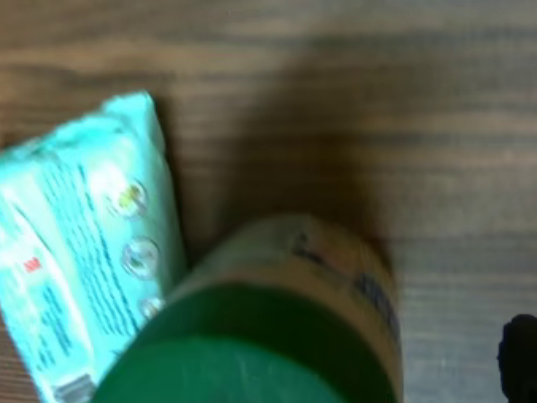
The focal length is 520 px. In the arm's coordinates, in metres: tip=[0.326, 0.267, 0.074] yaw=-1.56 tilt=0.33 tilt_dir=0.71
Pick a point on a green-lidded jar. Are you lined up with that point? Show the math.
Green-lidded jar: pixel (264, 357)
Going straight down, the gripper lands at: (253, 338)
Error right in the image ≈ 0.003 m
Error up in the image ≈ 0.000 m
Image right, in the arm's axes = (cos(yaw), sin(yaw)) = (cos(-1.56), sin(-1.56)) = (0.011, -1.000)
Image up, in the arm's axes = (-sin(yaw), cos(yaw)) = (1.000, 0.011)
Move = error right · image right + error up · image up = 0.003 · (0.011, -1.000) + 0.000 · (1.000, 0.011) = (0.000, -0.003) m
Goal = tip + move = (0.326, 0.267) + (0.000, -0.003) = (0.326, 0.264) m
Distance to move = √(0.000² + (-0.003)²) = 0.003 m
Lined up (within 0.02 m)? 0.003 < 0.02, so yes
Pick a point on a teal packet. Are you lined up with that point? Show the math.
Teal packet: pixel (70, 194)
Going straight down, the gripper lands at: (253, 338)
Error right in the image ≈ -0.070 m
Error up in the image ≈ 0.010 m
Image right, in the arm's axes = (cos(yaw), sin(yaw)) = (cos(-1.56), sin(-1.56)) = (0.011, -1.000)
Image up, in the arm's axes = (-sin(yaw), cos(yaw)) = (1.000, 0.011)
Move = error right · image right + error up · image up = -0.070 · (0.011, -1.000) + 0.010 · (1.000, 0.011) = (0.009, 0.070) m
Goal = tip + move = (0.326, 0.267) + (0.009, 0.070) = (0.335, 0.337) m
Distance to move = √(0.009² + 0.070²) = 0.071 m
Lined up (within 0.02 m)? 0.071 ≥ 0.02, so no
